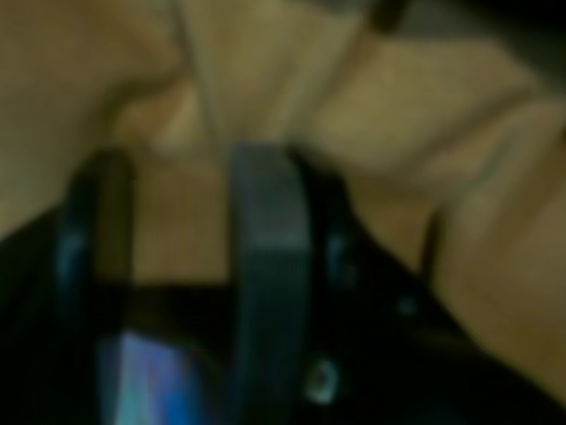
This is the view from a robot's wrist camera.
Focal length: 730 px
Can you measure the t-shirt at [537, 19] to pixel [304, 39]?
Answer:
Roughly 44 mm
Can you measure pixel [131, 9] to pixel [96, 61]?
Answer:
Roughly 13 mm
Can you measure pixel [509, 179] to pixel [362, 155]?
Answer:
Roughly 27 mm
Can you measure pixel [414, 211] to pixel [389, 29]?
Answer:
Roughly 34 mm
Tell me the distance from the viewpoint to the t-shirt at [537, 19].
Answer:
Roughly 141 mm
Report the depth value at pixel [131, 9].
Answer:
Roughly 129 mm
